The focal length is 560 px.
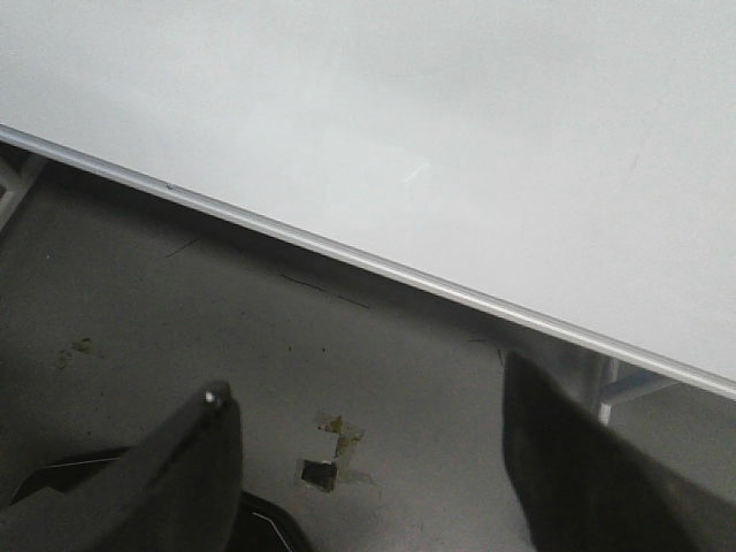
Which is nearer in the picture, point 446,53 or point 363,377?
point 446,53

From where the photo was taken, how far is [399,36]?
376mm

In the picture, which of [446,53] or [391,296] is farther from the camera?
[391,296]

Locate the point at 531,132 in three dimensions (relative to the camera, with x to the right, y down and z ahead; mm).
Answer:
(114, -89, 388)

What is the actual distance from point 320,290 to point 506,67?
2.749 ft

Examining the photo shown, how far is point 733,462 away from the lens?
3.376 feet

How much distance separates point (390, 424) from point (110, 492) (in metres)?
1.035

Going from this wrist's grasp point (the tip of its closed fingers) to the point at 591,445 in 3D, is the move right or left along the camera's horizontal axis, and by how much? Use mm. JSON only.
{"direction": "right", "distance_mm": 30}

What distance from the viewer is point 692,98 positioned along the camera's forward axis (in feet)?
1.144

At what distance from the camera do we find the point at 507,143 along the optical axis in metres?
0.397

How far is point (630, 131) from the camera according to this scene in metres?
0.370

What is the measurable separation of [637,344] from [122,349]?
96.2cm

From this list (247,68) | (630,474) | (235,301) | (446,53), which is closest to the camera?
(630,474)

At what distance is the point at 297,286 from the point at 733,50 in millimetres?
926

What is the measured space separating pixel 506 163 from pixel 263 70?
0.189 metres

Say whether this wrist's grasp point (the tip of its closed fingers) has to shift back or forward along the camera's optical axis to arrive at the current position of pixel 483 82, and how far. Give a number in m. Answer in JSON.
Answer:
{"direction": "forward", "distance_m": 0.261}

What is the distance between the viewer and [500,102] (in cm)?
38.2

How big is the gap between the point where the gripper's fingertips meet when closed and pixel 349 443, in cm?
98.9

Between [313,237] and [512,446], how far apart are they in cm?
39.3

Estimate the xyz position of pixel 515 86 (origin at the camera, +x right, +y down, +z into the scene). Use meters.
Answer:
(0.099, -0.116, 0.374)

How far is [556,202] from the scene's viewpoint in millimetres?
411

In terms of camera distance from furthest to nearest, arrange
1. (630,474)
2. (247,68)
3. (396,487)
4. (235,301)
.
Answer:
(235,301) → (396,487) → (247,68) → (630,474)

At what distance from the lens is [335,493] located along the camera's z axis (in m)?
1.023

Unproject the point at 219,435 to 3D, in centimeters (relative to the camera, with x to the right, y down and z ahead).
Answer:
(-2.5, 3.0, 9.8)

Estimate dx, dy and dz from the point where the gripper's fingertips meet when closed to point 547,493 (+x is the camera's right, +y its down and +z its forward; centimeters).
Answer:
(2.7, 0.5, -2.4)

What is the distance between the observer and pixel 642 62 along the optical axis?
34.6 cm

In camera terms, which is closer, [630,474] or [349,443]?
[630,474]
